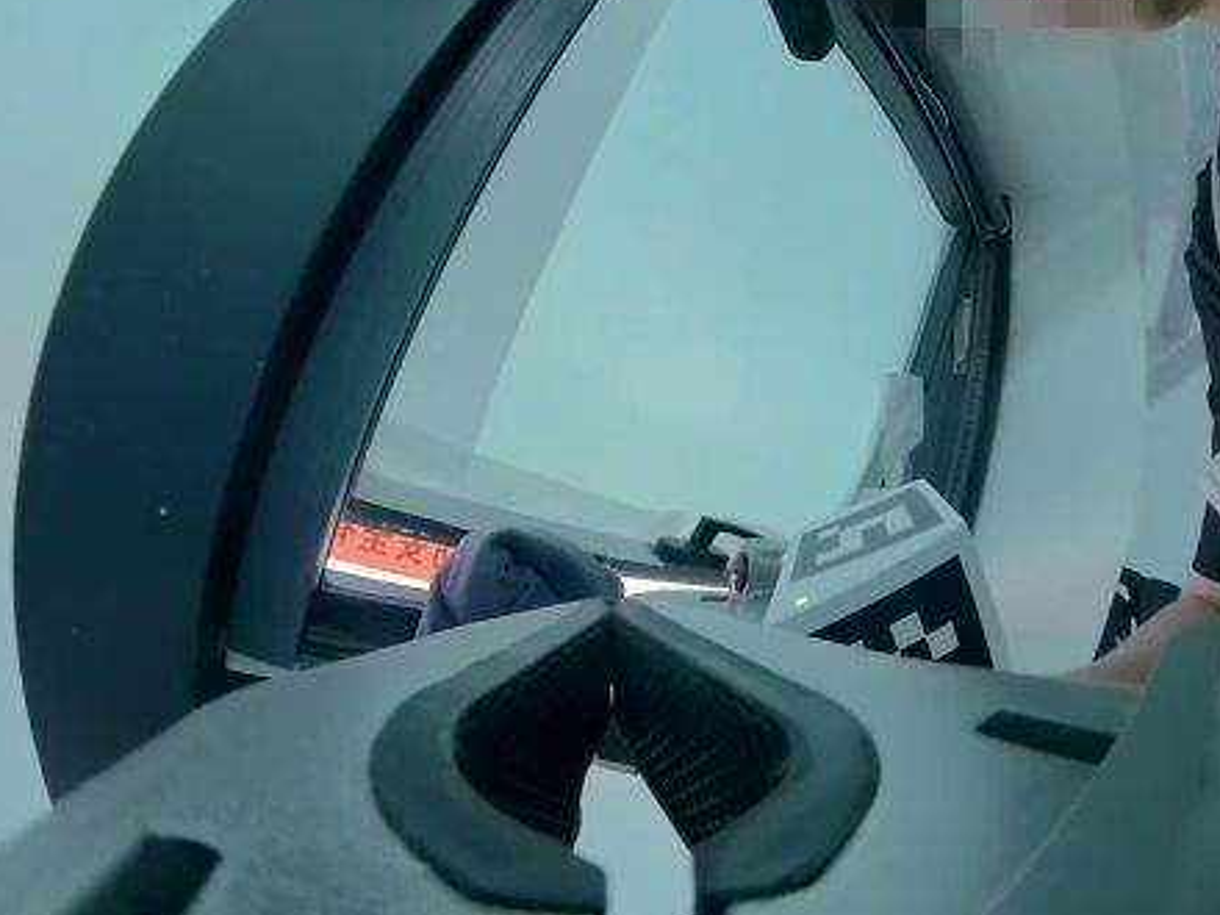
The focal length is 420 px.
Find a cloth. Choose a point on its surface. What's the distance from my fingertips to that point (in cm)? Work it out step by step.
Where the fingertips would meet: pixel (634, 591), depth ≈ 11.0 cm
Cloth: pixel (508, 578), depth ≈ 16.4 cm
Forward = object depth − fingertip depth = 16.4 − 11.0 = 5.4 cm
Right of the fingertips ≈ -4.8 cm
Down from the fingertips ≈ 2.1 cm
Distance = √(forward² + right² + down²) = √(5.4² + (-4.8)² + 2.1²) = 7.5 cm
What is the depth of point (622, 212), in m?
0.379
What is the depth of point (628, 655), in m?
0.093
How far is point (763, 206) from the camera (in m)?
0.455
